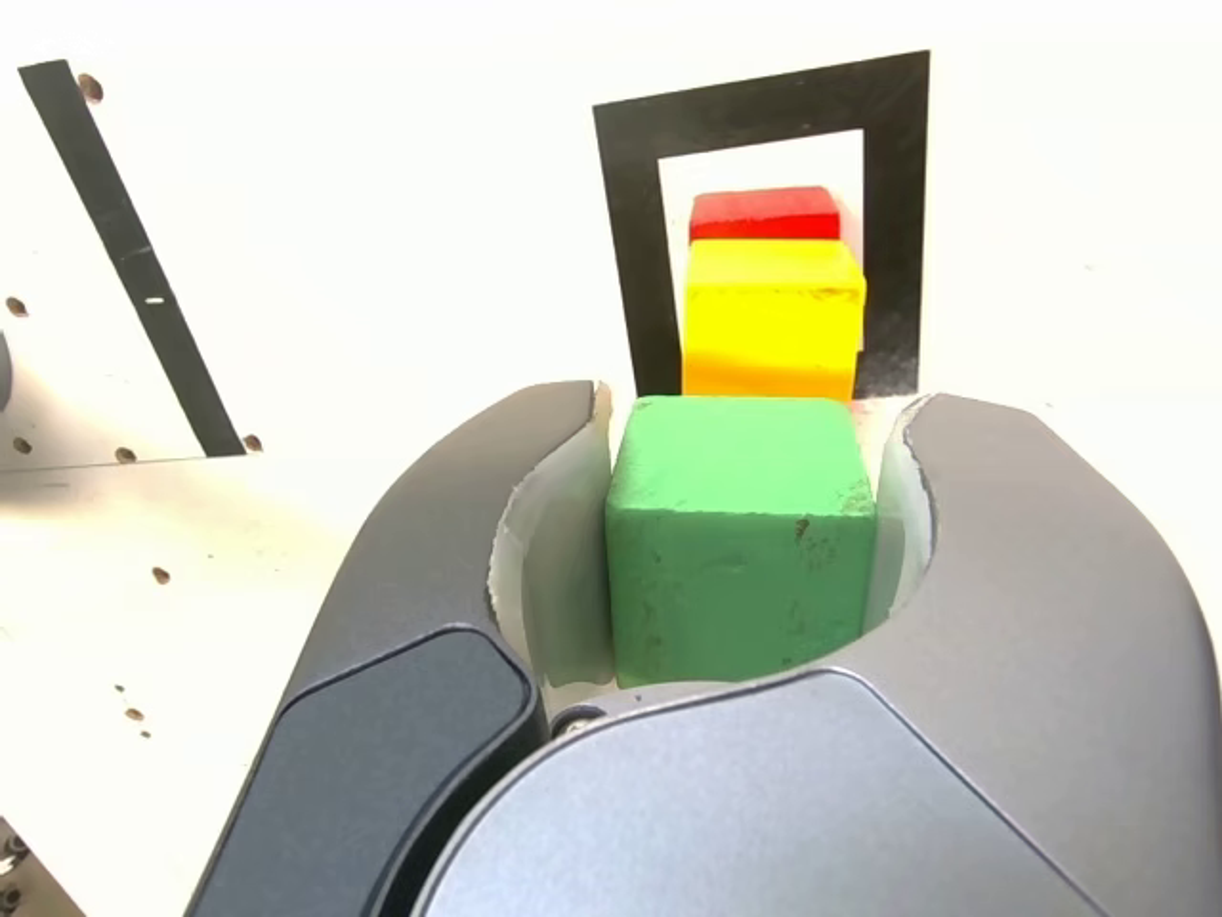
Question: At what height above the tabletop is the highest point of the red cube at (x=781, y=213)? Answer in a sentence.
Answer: It reaches 4.2 centimeters.

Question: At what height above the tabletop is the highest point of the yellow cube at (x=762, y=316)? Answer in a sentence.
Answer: It reaches 8.3 centimeters.

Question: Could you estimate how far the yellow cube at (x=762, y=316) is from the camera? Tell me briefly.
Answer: Close to 16.8 centimeters.

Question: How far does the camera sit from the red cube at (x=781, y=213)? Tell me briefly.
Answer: About 20.1 centimeters.

